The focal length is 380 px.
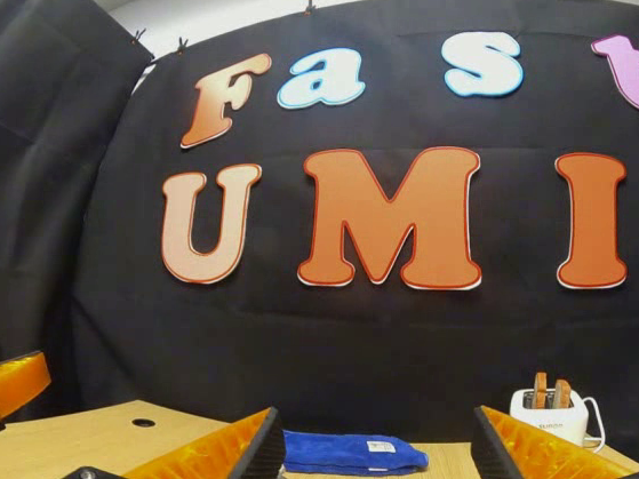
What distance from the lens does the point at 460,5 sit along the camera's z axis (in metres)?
0.83

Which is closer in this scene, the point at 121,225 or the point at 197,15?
the point at 121,225

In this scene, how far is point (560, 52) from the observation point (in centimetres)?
66.9

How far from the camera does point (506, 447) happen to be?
0.09 meters

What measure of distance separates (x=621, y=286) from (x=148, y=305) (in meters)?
1.05

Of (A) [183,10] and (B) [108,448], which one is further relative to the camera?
(A) [183,10]

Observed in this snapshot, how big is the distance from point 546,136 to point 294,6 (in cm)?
115.6

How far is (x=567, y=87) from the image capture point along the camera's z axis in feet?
2.08

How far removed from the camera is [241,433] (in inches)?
4.79

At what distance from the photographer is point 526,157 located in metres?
0.63

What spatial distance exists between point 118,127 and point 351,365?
1.26m

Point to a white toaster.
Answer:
(551, 415)

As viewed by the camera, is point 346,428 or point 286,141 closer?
point 346,428

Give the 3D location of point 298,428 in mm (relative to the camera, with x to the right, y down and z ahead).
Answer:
(-57, 447, 679)

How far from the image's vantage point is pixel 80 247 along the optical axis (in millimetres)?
1032

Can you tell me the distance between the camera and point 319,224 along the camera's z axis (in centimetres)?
73.2

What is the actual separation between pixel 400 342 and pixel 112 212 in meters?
0.94

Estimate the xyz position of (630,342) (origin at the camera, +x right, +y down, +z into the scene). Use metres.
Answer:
(0.562, 0.213, 0.467)

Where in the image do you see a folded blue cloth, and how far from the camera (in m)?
(352, 454), 0.543 m
